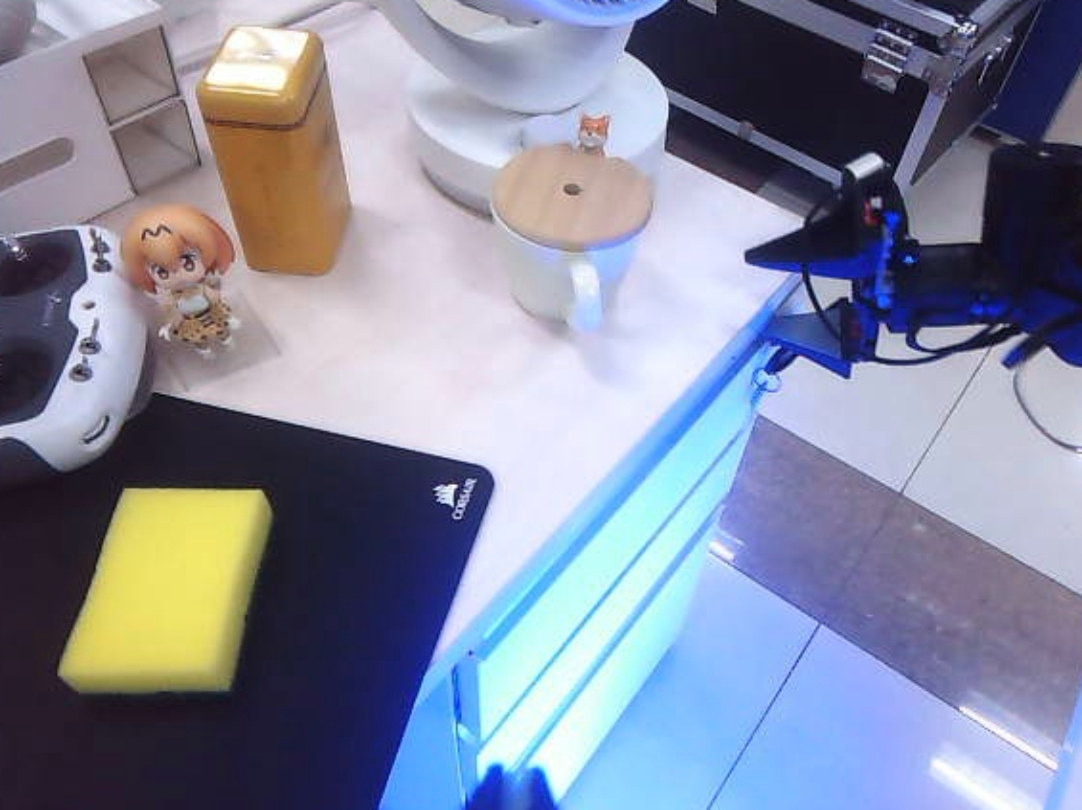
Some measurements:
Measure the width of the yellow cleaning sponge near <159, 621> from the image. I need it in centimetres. 7.2 cm
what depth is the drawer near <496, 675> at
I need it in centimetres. 54.3 cm
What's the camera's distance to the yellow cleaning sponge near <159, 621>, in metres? 0.401 m
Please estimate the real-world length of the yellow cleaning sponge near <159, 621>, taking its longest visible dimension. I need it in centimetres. 10.1 cm
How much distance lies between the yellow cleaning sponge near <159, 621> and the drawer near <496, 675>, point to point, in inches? 8.2 in
